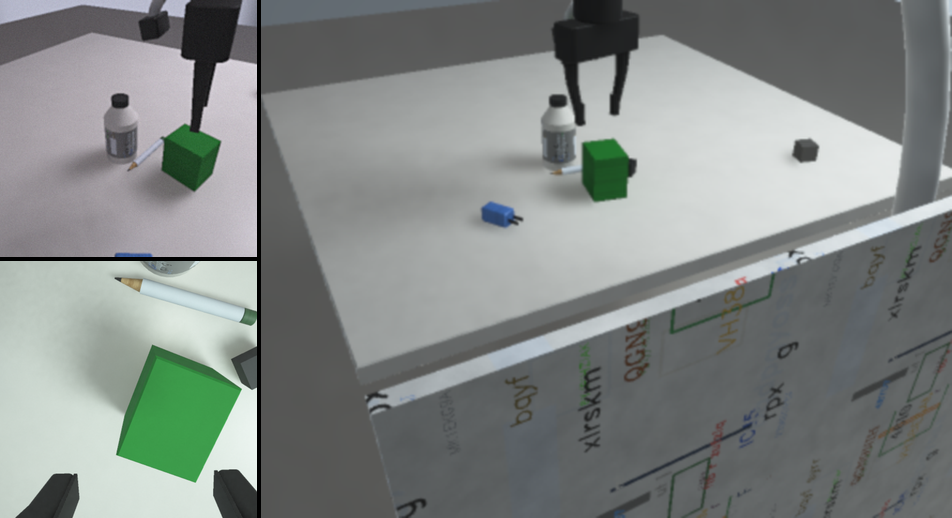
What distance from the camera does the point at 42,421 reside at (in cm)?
25.2

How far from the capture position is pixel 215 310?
0.207 meters

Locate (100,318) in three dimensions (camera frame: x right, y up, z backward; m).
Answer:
(-0.023, 0.060, -0.225)

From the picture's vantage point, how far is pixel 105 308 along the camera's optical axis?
223 millimetres

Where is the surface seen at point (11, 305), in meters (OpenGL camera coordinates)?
(-0.097, 0.070, -0.227)

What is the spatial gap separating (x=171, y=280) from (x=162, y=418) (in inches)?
4.67

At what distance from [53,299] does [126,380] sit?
0.090m

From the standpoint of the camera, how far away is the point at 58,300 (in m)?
0.224

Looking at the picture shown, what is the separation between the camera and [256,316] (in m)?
0.205

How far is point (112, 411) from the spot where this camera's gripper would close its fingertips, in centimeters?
13.6

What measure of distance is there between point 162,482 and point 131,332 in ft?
0.482

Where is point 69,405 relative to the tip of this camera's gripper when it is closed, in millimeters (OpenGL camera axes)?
(-61, 26, -133)

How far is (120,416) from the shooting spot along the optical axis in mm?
246

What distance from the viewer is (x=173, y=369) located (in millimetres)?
156

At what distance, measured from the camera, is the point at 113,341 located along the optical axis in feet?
0.753

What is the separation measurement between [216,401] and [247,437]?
0.110 meters

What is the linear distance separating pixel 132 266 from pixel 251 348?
0.121 m

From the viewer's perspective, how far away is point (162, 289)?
205 millimetres

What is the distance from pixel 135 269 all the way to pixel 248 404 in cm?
15.2

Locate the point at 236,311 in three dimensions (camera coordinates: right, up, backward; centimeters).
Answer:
(8.5, 6.2, -20.5)
